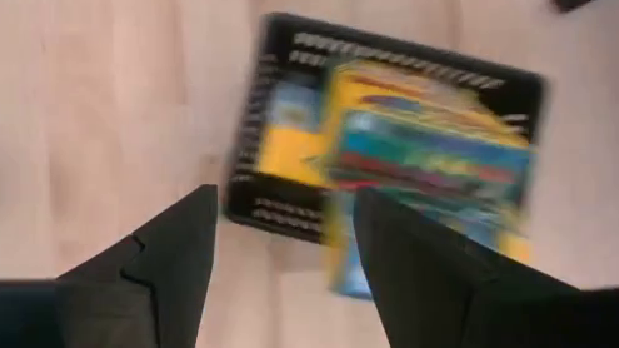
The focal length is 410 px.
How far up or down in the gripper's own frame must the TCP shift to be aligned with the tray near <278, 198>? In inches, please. 1.8 in down.
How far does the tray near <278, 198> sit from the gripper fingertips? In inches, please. 3.6 in.
